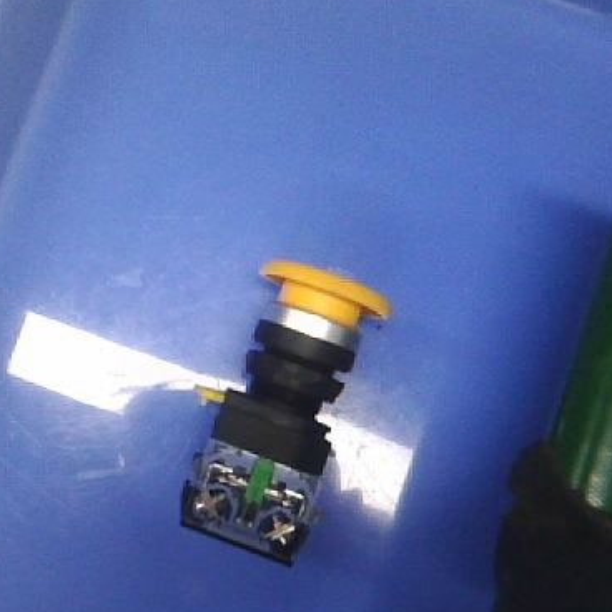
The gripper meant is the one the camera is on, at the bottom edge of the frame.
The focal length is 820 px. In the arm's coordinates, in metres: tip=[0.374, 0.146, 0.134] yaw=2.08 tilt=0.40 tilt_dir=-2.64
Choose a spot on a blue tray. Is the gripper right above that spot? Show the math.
Blue tray: pixel (102, 162)
Where the gripper would land: (207, 503)
Error right in the image ≈ -0.034 m
Error up in the image ≈ 0.097 m
Image right, in the arm's axes = (cos(yaw), sin(yaw)) = (cos(2.08), sin(2.08)) = (-0.487, 0.873)
Image up, in the arm's axes = (-sin(yaw), cos(yaw)) = (-0.873, -0.487)
Move = error right × image right + error up × image up = -0.034 × (-0.487, 0.873) + 0.097 × (-0.873, -0.487) = (-0.068, -0.077) m
Target = tip + move = (0.374, 0.146) + (-0.068, -0.077) = (0.306, 0.069) m
Distance to move = √((-0.068)² + (-0.077)²) = 0.103 m
Lined up (within 0.02 m)? 0.103 ≥ 0.02, so no
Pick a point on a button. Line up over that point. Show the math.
Button: pixel (286, 404)
Where the gripper would land: (207, 503)
Error right in the image ≈ 0.020 m
Error up in the image ≈ 0.026 m
Image right, in the arm's axes = (cos(yaw), sin(yaw)) = (cos(2.08), sin(2.08)) = (-0.487, 0.873)
Image up, in the arm's axes = (-sin(yaw), cos(yaw)) = (-0.873, -0.487)
Move = error right × image right + error up × image up = 0.020 × (-0.487, 0.873) + 0.026 × (-0.873, -0.487) = (-0.032, 0.005) m
Target = tip + move = (0.374, 0.146) + (-0.032, 0.005) = (0.342, 0.151) m
Distance to move = √((-0.032)² + 0.005²) = 0.032 m
Already lined up (within 0.02 m)? 0.032 ≥ 0.02, so no
